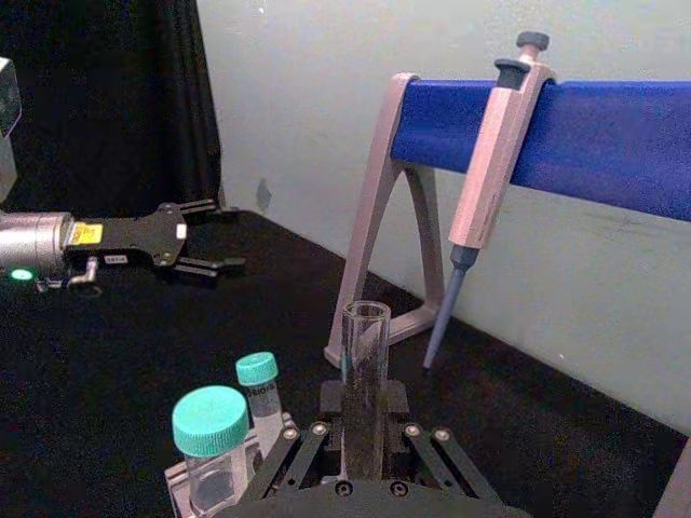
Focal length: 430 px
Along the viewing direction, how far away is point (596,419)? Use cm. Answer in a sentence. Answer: Measured from the camera, point (596,419) is 35.8 centimeters away.
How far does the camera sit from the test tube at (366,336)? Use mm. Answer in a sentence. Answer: The range from the camera to the test tube at (366,336) is 138 millimeters.
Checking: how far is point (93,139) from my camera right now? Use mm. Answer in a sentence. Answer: In this image, the depth of point (93,139) is roughly 862 millimeters.
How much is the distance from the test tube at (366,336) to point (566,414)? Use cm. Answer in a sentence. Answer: A straight line from the test tube at (366,336) to point (566,414) would be 31.2 centimeters long.
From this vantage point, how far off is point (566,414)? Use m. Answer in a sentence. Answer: Point (566,414) is at a depth of 0.364 meters.
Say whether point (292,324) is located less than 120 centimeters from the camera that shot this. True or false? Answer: true
